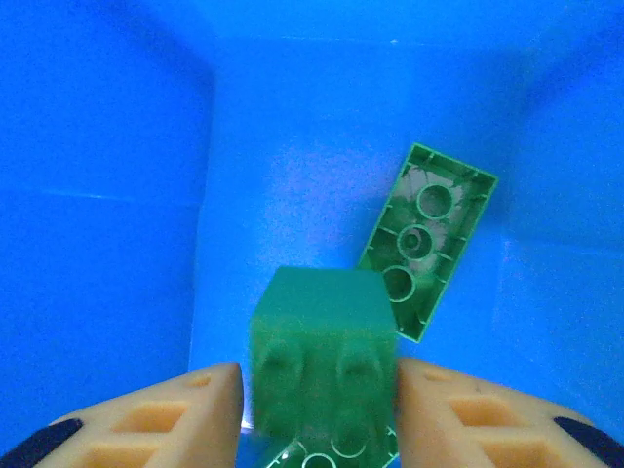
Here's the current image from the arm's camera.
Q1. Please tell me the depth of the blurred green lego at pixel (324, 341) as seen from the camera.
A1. 7.6 centimetres.

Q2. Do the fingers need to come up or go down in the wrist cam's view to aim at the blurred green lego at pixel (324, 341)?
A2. Up.

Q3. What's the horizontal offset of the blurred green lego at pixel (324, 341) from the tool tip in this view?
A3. 0.1 centimetres right.

